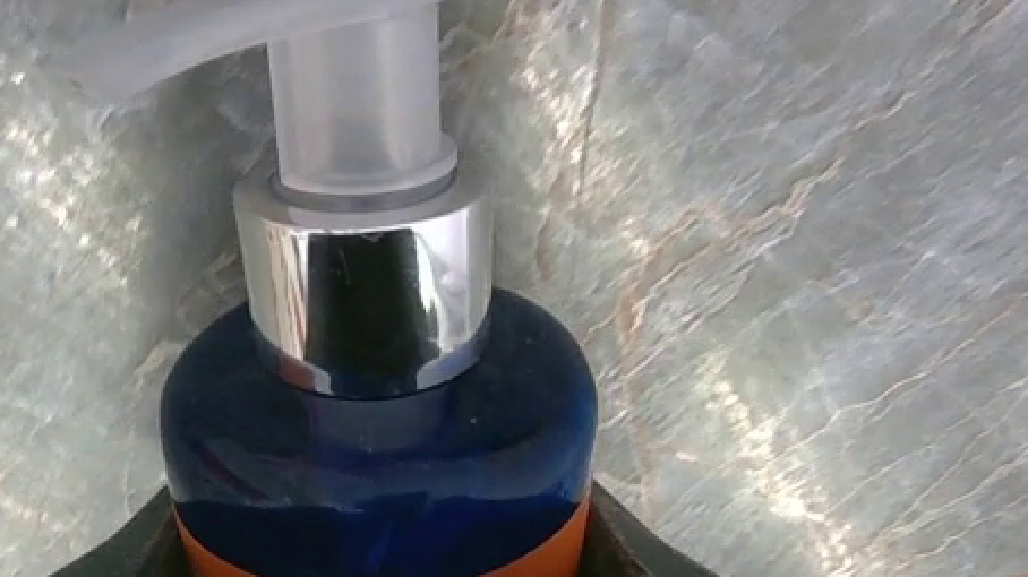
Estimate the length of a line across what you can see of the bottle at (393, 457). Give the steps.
Actual size ≈ 5.0 cm
Opposite edges: (178, 511), (593, 407)
Size in the image = √((593 − 178)² + (511 − 407)²) = 428 px
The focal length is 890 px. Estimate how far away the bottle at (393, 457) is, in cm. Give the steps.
Depth = focal length × actual size / size in the image = 890 × 5.0 / 428 = 10.4 cm
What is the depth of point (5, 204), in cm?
12.4
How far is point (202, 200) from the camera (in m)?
0.127
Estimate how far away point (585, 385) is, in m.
0.107
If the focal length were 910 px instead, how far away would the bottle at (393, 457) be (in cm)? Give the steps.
Depth = focal length × actual size / size in the image = 910 × 5.0 / 428 = 10.6 cm
